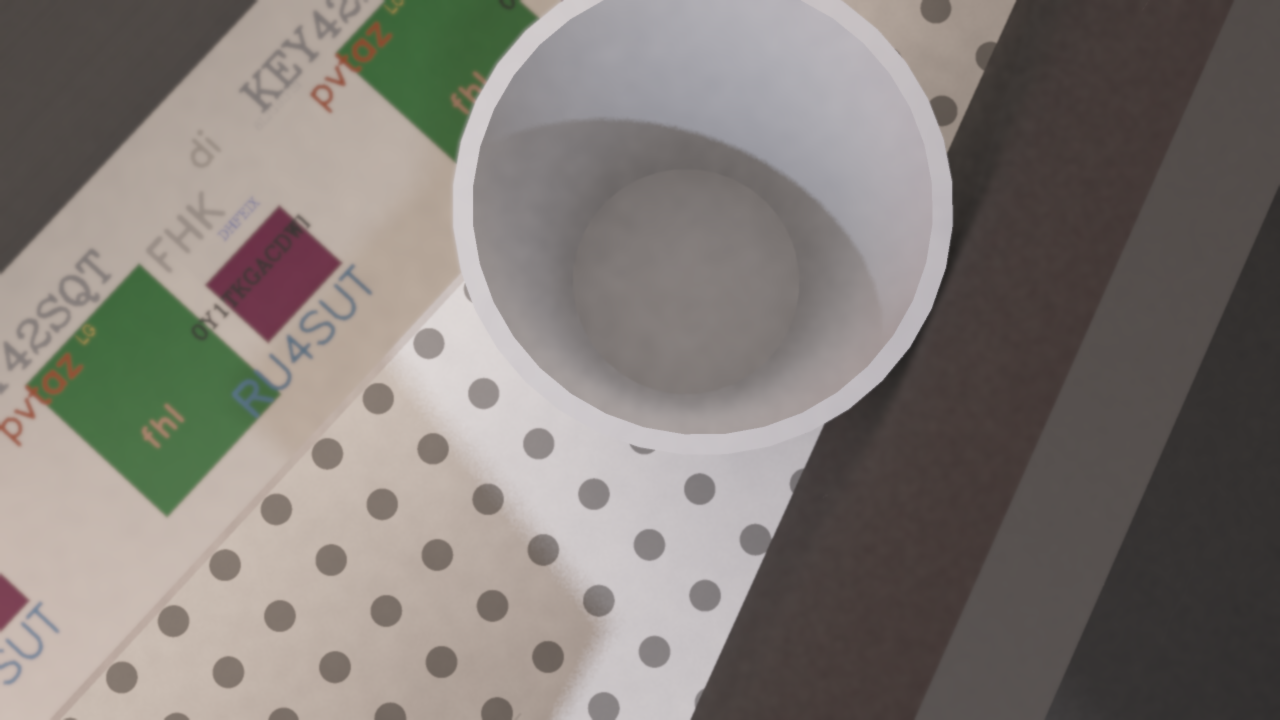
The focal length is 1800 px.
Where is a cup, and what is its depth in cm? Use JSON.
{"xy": [702, 215], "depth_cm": 37.1}
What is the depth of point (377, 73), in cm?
102.1
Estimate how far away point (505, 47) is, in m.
1.02
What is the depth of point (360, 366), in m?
1.01
